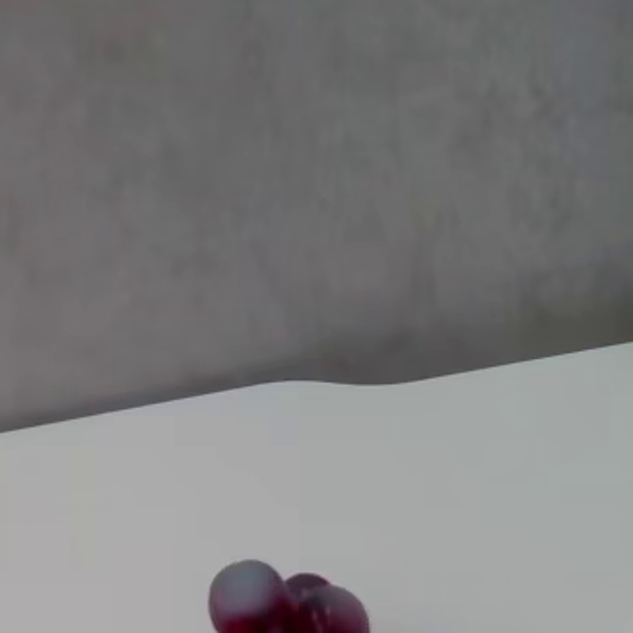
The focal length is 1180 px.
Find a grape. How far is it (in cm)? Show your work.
Position in the image: (251, 602)
Endpoints: (210, 596), (288, 596)
Size in pixels = 288 - 210 = 78 px
Physical size ~ 1.6 cm
Distance from the camera = focal length * physical size / size in pixels = 1180 * 1.6 / 78 = 24.2 cm
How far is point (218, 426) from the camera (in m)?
0.48
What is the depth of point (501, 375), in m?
0.48
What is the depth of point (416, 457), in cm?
43.1
